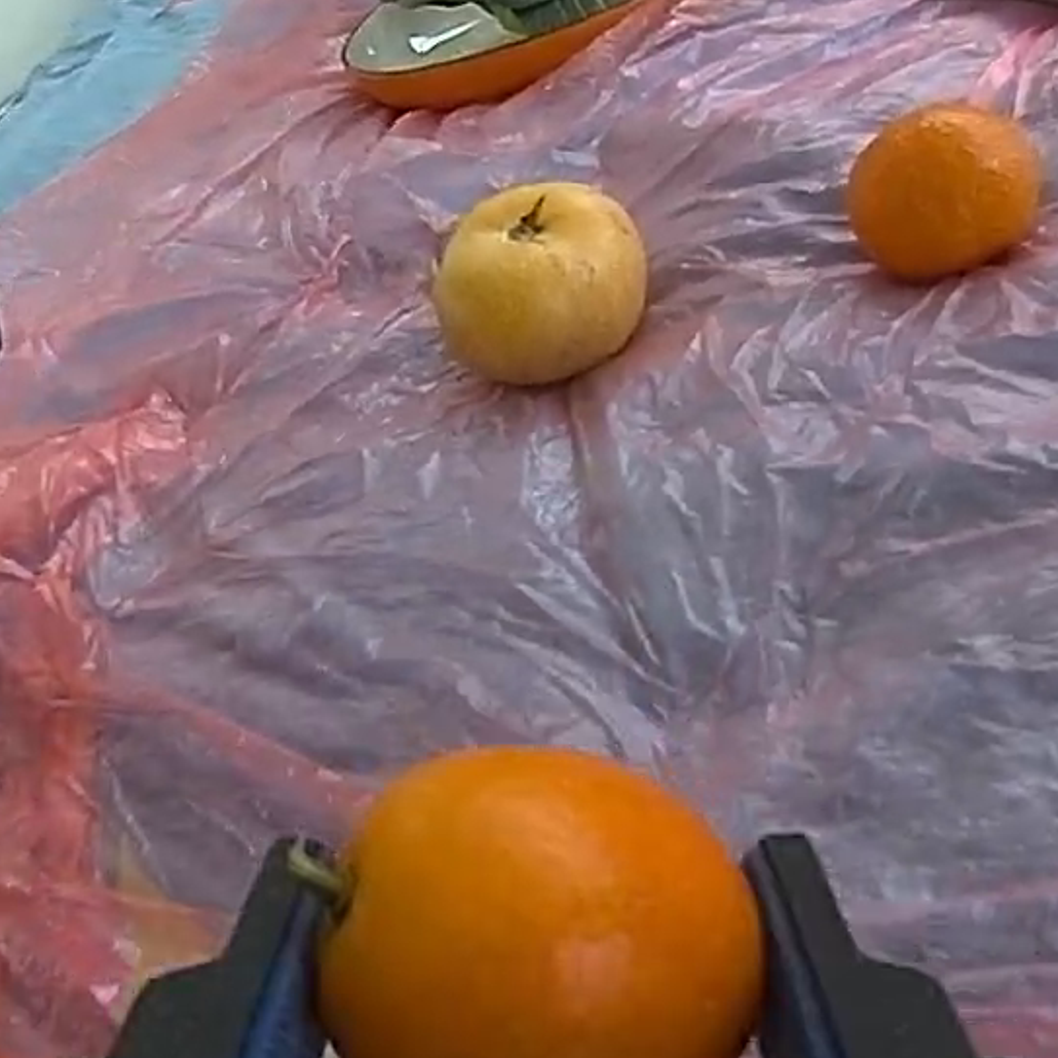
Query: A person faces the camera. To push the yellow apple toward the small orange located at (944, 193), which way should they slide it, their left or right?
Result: Left.
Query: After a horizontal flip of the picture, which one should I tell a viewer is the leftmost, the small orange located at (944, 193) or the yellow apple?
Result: The small orange.
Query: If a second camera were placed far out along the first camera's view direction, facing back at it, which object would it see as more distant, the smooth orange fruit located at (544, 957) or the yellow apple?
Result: The smooth orange fruit.
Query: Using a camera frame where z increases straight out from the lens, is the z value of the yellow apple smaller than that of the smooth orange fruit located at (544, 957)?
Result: No.
